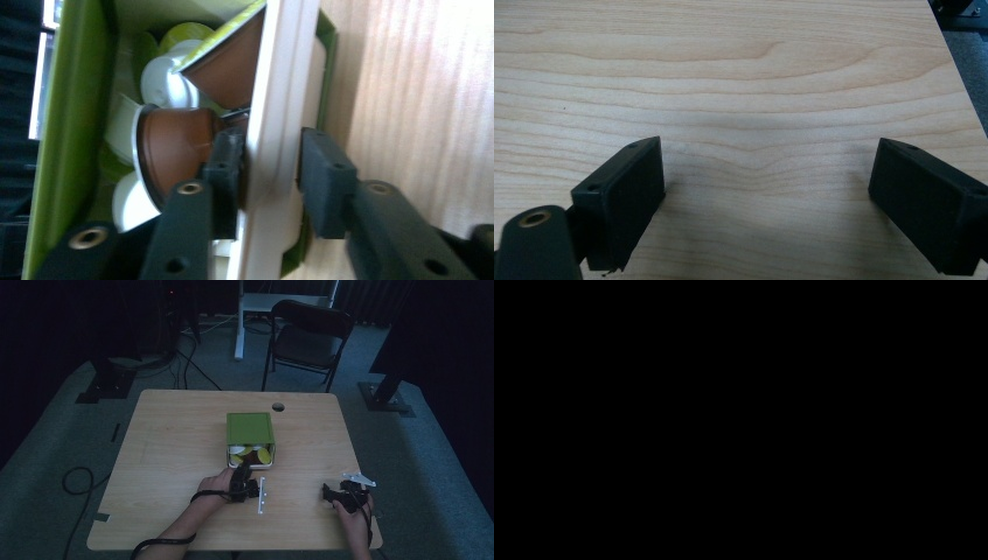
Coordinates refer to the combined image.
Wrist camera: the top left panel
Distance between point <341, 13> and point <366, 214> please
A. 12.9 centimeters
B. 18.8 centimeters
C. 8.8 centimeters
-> A
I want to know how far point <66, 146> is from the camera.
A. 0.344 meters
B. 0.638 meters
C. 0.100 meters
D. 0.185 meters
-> C
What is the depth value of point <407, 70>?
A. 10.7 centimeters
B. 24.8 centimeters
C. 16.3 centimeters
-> A
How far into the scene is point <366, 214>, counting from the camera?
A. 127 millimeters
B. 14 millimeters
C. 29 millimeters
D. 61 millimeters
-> D
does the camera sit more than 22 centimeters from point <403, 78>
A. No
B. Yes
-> A
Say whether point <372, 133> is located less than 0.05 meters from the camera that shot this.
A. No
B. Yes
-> A
